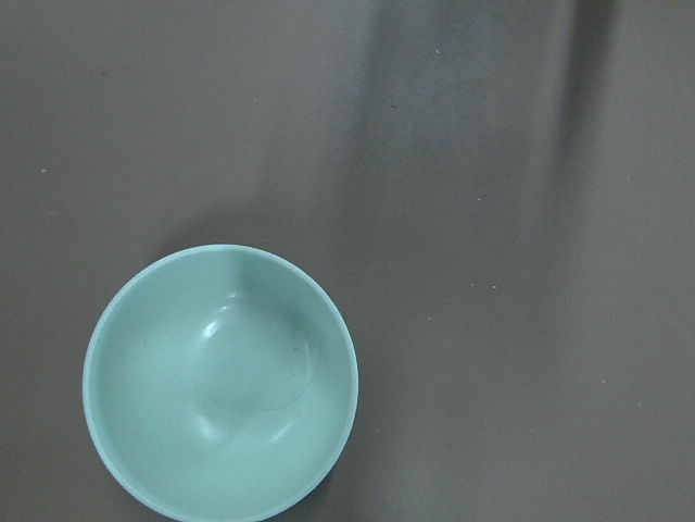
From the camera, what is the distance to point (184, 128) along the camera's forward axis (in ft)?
1.01

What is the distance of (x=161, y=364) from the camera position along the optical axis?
0.28 metres

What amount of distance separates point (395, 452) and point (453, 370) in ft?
0.19

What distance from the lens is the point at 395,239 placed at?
0.991 feet

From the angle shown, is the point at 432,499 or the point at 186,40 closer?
the point at 432,499

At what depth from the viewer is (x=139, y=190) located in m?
0.31

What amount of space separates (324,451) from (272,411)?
0.171 feet

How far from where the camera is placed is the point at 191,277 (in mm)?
266

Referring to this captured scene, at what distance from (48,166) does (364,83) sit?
0.660ft

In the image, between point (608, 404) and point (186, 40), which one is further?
point (186, 40)

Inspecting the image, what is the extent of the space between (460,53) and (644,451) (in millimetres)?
260

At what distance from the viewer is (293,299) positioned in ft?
0.90

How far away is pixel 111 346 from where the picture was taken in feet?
0.83

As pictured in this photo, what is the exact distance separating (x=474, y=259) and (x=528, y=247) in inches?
1.31

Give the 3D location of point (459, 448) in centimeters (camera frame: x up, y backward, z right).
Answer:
(-11.0, -29.1, 6.4)

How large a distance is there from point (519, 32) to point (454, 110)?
0.212 feet

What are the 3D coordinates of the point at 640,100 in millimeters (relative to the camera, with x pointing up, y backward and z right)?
(97, -307, 178)

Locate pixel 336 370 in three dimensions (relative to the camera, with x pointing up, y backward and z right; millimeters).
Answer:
(-58, -262, -7)

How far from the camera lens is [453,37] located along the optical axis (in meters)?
0.31

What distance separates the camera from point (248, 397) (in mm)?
290
